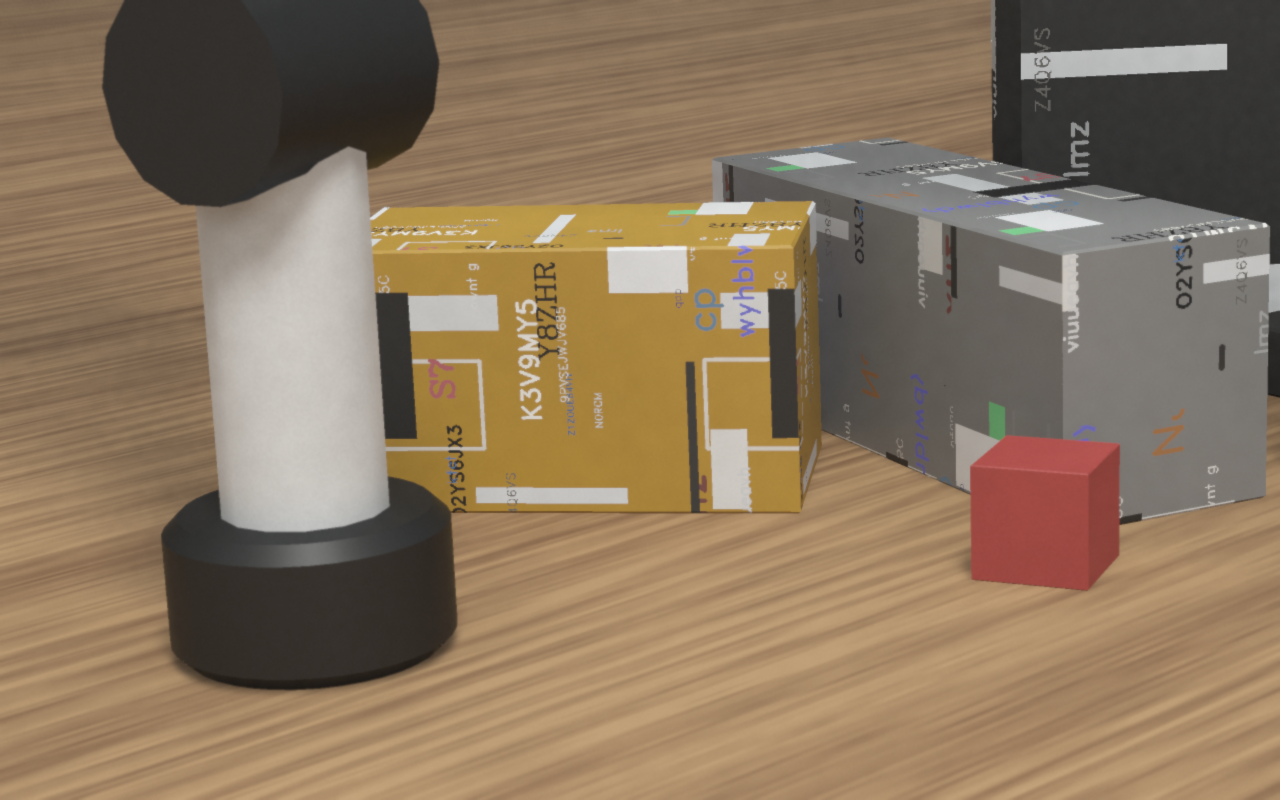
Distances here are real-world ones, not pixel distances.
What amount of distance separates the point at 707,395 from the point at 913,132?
0.70 metres

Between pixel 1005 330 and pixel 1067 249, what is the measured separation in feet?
0.12

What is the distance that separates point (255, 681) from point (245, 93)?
13.5cm

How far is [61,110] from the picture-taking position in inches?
64.76

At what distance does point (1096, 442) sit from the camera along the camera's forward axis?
685mm

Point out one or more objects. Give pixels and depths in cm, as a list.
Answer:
- cube (1045, 512): 66.4 cm

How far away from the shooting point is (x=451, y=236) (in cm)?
75.5

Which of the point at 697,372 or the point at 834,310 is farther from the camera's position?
the point at 834,310

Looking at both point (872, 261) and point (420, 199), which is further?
point (420, 199)

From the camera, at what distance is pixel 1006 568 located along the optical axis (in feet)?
2.20

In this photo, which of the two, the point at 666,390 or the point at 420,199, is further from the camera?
the point at 420,199

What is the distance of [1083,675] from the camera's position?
1.989 ft

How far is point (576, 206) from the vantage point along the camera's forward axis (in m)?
0.79

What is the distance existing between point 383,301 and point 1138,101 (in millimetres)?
260

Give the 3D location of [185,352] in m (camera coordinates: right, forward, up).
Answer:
(-0.164, 0.970, 0.017)

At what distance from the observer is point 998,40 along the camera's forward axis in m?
0.88

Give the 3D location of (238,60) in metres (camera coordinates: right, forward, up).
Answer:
(-0.087, 0.582, 0.074)

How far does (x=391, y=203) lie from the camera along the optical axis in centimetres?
126.4
